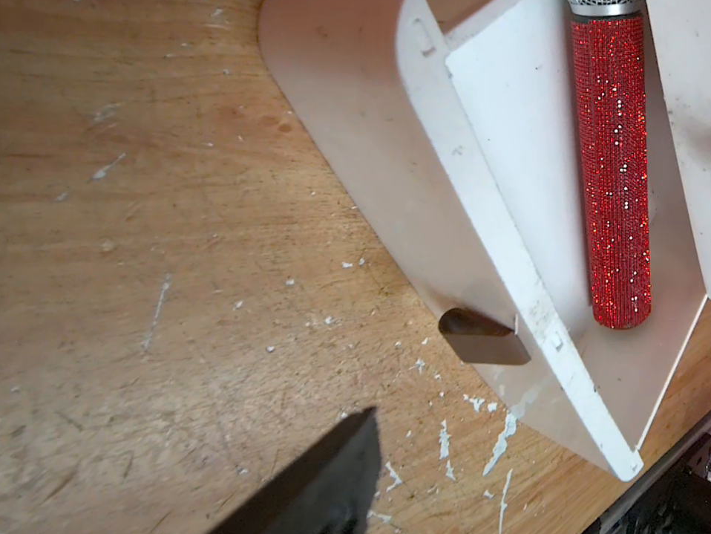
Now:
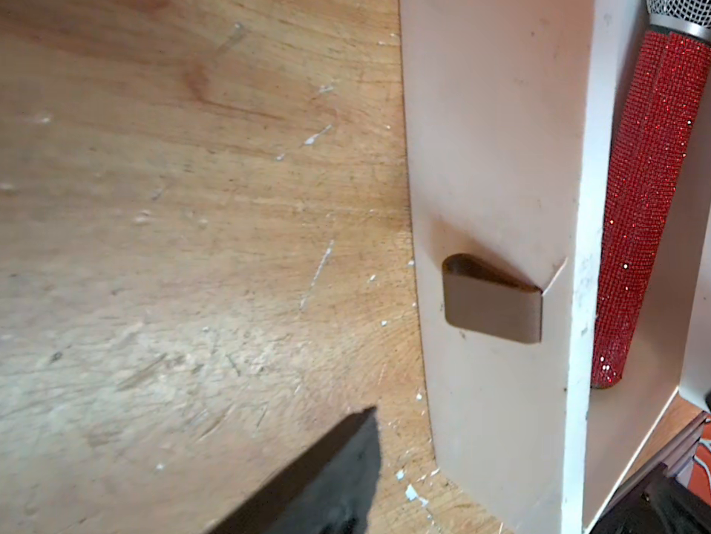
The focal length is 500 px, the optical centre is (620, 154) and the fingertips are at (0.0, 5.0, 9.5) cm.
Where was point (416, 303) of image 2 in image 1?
[311, 322]
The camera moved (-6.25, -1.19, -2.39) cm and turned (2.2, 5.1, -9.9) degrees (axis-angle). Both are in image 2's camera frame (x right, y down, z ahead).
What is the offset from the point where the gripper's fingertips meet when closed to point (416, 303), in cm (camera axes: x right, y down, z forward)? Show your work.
In image 1: (311, 322)
Lens distortion: small
With the camera's turn undone = (311, 322) rotated by (-2.2, -5.1, 9.9) degrees = (213, 291)
Disparity in x = 213 - 416 = -203 px
Pixels from centre = 213 - 620 = -407 px
Depth = (focal length * move right - pixels from centre * move ahead) / disparity = (500 * (-6.25) - (-407) * (-2.39)) / (-203) = (-3125 - 972.73) / (-203) = -4097.73 / (-203) = 20.2 cm
Right of the camera: about -8.2 cm
Down from the camera: about 5.6 cm
From the fingertips = (right, down, depth) - fingertips = (-8.2, 5.6, 20.2) - (0.0, 5.0, 9.5) = (-8.2, 0.6, 10.7) cm
Between the fingers? no
